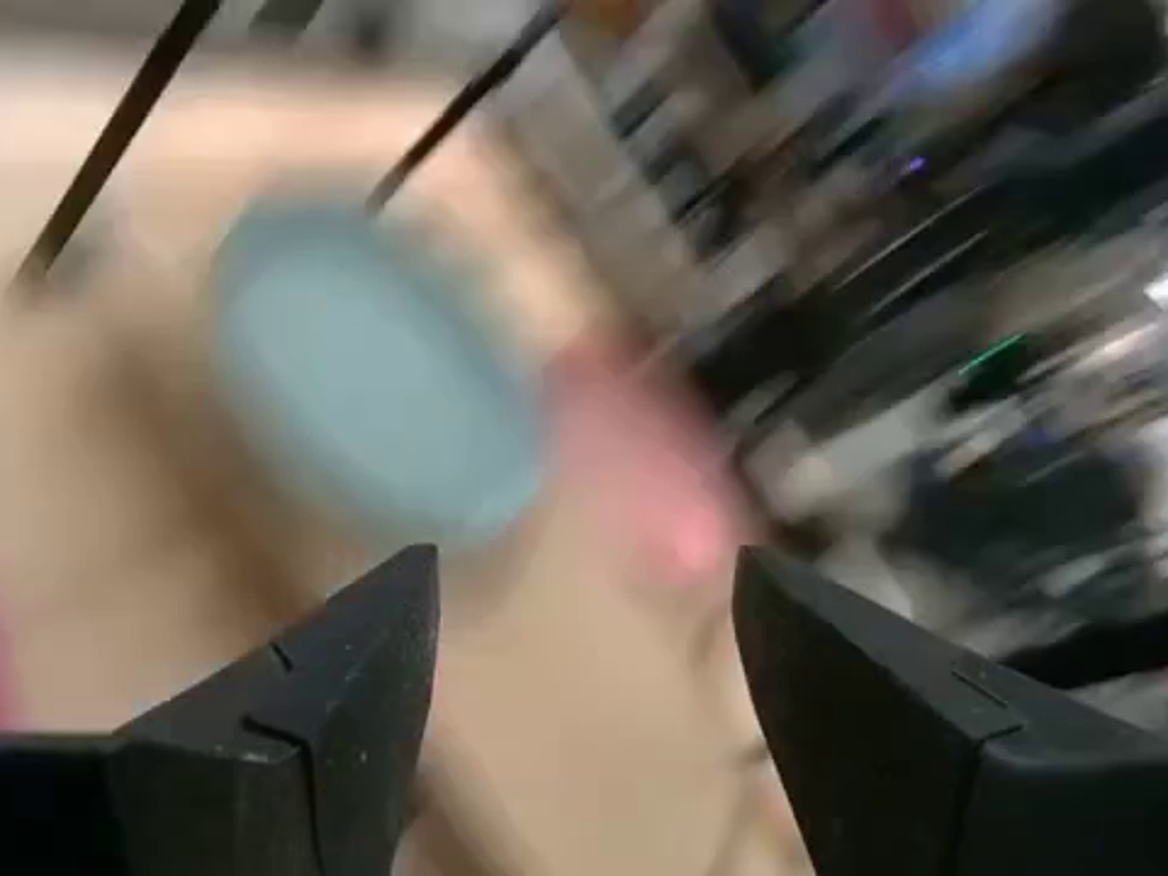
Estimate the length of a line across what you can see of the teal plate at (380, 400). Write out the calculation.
Real size: about 16.5 cm
Edges: (227, 237), (509, 519)
Size in the image = sqrt((509 - 227)^2 + (519 - 237)^2) = 399 px
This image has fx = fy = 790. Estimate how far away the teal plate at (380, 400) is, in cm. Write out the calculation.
Distance = focal length * real size / size in the image = 790 * 16.5 / 399 = 32.7 cm
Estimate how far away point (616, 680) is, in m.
0.45
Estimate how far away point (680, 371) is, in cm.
69.3
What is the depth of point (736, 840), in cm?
45.3
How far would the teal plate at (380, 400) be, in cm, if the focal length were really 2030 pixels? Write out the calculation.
Distance = focal length * real size / size in the image = 2030 * 16.5 / 399 = 83.9 cm
